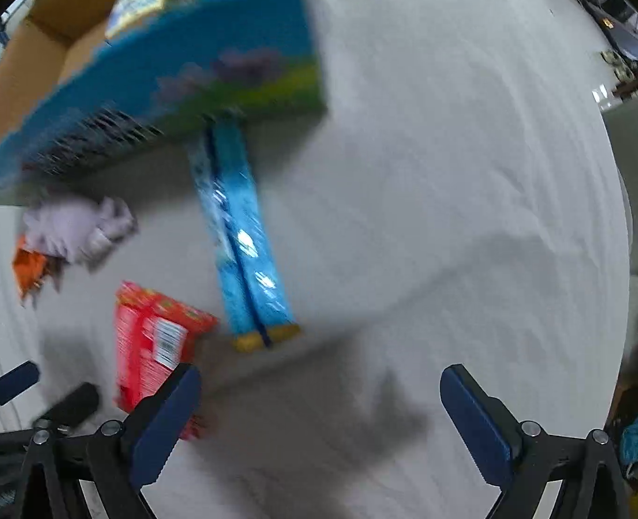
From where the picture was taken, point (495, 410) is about 0.07 metres away.
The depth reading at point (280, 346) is 0.16 metres.
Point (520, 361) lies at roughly 0.15 metres from the camera.
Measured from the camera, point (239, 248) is 0.16 metres away.
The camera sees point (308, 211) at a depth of 0.16 metres.
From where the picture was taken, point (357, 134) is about 0.16 metres away.
